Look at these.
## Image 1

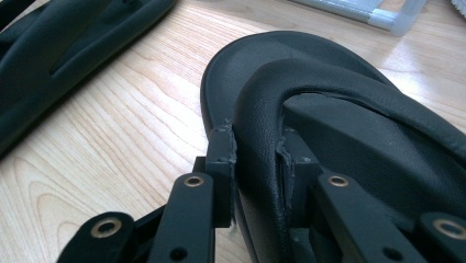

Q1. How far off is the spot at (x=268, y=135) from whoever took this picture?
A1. In this image, the depth of the spot at (x=268, y=135) is roughly 3.5in.

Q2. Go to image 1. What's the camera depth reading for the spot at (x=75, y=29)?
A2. From the lens, the spot at (x=75, y=29) is about 7.0in away.

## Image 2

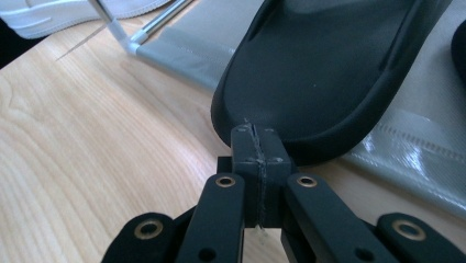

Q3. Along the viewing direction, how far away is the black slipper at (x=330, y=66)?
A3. The camera is separated from the black slipper at (x=330, y=66) by 4.4in.

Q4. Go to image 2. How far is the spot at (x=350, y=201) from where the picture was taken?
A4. In camera coordinates, the spot at (x=350, y=201) has a depth of 4.8in.

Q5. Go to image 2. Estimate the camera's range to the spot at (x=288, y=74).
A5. The distance between the lens and the spot at (x=288, y=74) is 4.7in.

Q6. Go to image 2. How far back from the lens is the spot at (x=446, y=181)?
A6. The camera sees the spot at (x=446, y=181) at a depth of 4.4in.

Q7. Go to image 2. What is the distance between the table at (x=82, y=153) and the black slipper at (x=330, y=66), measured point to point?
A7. The black slipper at (x=330, y=66) lies at a distance from the table at (x=82, y=153) of about 7.3in.

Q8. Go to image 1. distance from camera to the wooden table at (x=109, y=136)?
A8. The wooden table at (x=109, y=136) is at a depth of 7.0in.

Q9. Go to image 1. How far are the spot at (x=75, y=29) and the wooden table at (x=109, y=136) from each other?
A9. The segment joining the spot at (x=75, y=29) and the wooden table at (x=109, y=136) has a length of 3.3in.

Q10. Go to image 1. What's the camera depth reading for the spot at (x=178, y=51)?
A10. The spot at (x=178, y=51) sits 8.3in from the camera.

